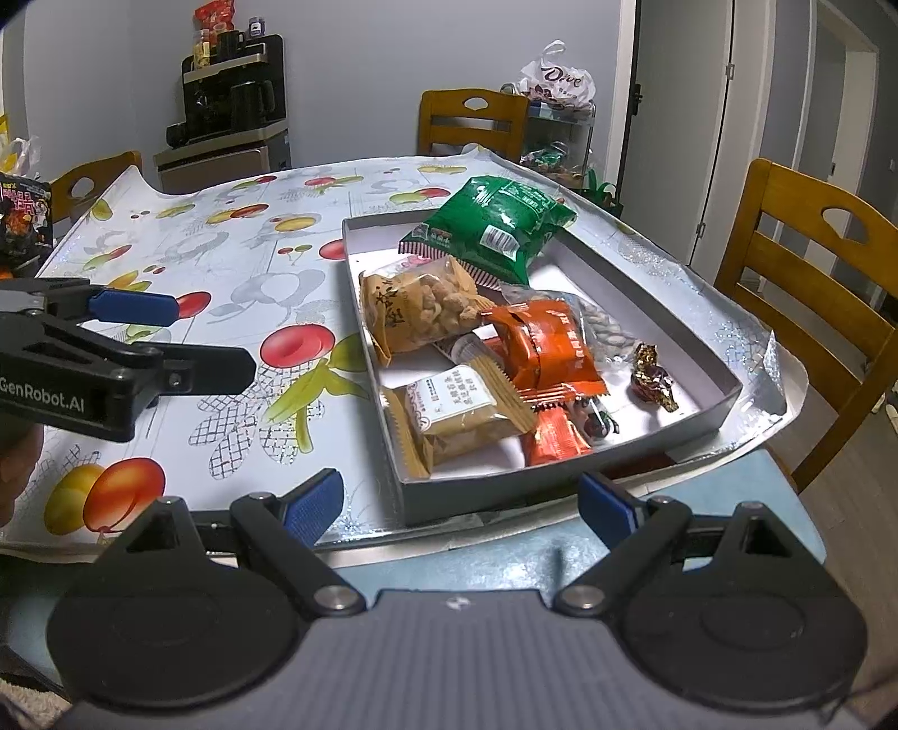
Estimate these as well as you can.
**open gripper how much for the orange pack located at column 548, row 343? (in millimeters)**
Maybe 44 mm.

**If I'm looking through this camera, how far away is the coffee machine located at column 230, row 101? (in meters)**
Estimated at 1.057 m.

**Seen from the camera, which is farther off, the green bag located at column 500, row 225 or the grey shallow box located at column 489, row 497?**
The green bag is deeper.

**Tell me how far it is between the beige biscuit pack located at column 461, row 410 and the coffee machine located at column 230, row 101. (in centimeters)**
~151.8 cm

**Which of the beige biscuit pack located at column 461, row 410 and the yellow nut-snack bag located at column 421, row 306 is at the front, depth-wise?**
The nearer one is the beige biscuit pack.

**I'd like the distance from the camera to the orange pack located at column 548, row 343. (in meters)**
The depth is 0.210 m.

